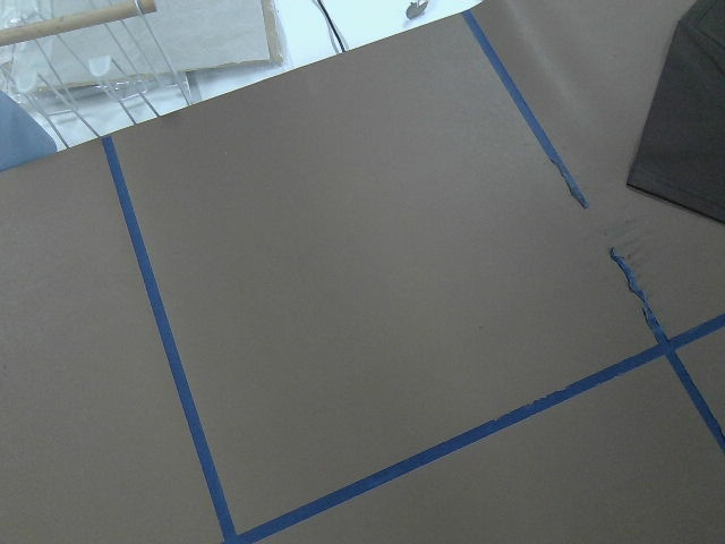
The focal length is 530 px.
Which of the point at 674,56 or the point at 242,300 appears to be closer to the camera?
the point at 242,300

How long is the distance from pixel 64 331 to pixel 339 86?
353 millimetres

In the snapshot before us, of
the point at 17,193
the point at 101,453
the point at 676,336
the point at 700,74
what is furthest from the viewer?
the point at 700,74

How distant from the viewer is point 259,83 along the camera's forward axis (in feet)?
1.799

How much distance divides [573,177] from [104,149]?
0.464 m

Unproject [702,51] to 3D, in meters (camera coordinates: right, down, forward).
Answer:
(0.364, -0.240, 0.561)

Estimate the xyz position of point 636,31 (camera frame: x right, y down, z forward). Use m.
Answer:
(0.297, -0.265, 0.570)

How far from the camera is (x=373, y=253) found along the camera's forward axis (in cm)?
49.2

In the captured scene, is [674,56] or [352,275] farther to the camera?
[674,56]

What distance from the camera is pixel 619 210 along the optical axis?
505 millimetres

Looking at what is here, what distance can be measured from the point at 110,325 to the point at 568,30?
1.818 feet

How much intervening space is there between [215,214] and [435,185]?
21.3cm

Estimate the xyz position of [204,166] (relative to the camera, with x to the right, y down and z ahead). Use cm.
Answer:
(-15.6, -10.7, 51.9)

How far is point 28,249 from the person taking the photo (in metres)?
0.491

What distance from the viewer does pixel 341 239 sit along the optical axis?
0.496 m

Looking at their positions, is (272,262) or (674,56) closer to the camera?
(272,262)

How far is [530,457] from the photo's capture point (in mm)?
437

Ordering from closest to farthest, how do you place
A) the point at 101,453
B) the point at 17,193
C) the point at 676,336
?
1. the point at 101,453
2. the point at 676,336
3. the point at 17,193

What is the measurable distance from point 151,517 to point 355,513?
0.164m

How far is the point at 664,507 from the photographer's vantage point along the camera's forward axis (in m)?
0.425

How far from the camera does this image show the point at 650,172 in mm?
517

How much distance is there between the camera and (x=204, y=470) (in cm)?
43.4

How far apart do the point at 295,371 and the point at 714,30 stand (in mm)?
575
